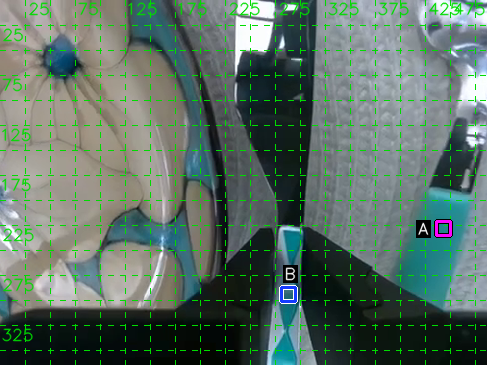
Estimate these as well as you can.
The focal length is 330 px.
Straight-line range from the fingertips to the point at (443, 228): five centimetres.
